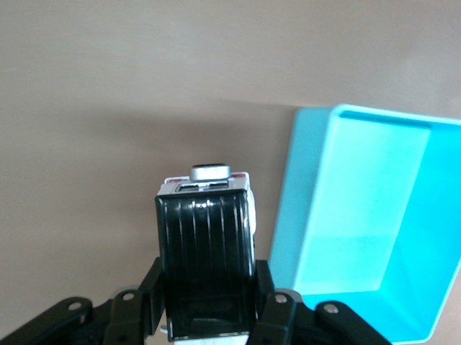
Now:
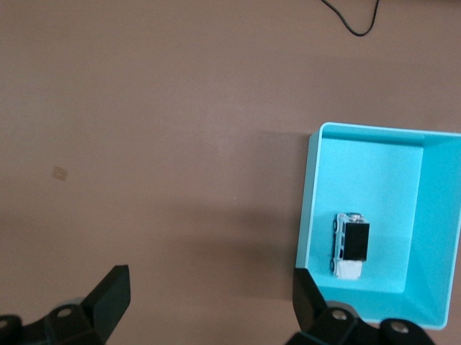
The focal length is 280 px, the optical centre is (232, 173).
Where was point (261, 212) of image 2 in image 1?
hidden
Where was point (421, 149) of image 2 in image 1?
[428, 130]
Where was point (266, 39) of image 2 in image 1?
out of view
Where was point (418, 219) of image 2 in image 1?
[409, 214]
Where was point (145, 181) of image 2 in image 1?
[35, 181]
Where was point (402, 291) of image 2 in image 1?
[376, 289]
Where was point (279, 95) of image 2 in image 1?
[258, 42]
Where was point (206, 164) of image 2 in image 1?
[140, 153]
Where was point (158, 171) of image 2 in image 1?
[57, 165]
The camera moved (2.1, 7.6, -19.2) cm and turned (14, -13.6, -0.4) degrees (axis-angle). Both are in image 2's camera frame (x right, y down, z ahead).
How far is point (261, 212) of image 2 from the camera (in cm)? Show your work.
Match in image 1: hidden, so can't triangulate
Estimated depth ≈ 54.6 cm
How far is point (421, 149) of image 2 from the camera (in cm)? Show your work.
Match in image 1: (428, 130)
Lens distortion: small
Without the rotation = (428, 130) rotated by (-14, 13.6, 0.4) degrees = (547, 199)
Parallax in x = 547 − 421 = 126 px
Pixels from centre = 547 − 232 = 315 px
Depth = (focal length × move right − pixels from centre × move ahead) ÷ parallax = (280 × 2.1 − 315 × (-19.2)) ÷ 126 = (588 − (-6048)) ÷ 126 = 6636 ÷ 126 = 52.7 cm
